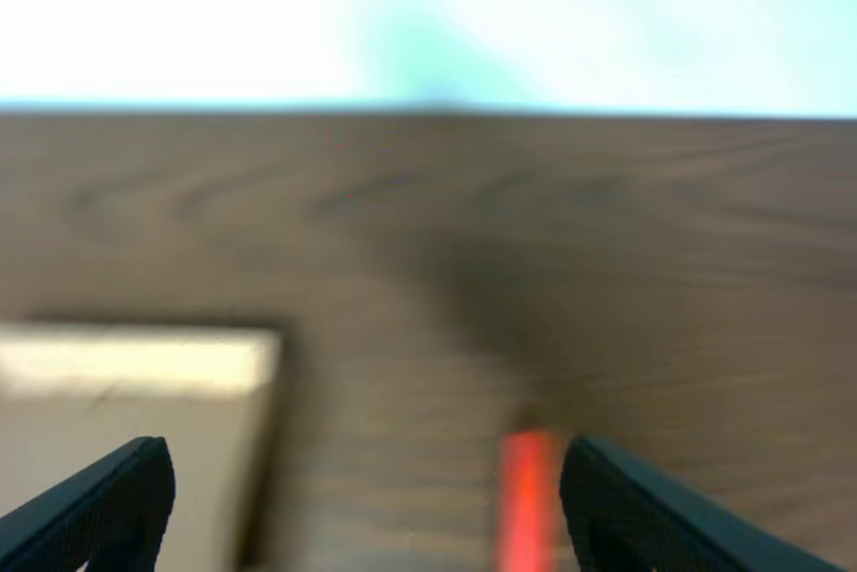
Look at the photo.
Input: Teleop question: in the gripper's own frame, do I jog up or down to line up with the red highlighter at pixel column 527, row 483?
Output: down
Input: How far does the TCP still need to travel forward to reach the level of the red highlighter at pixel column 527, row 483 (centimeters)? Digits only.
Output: 15.5
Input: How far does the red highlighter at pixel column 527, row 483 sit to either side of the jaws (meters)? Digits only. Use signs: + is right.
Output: 0.097
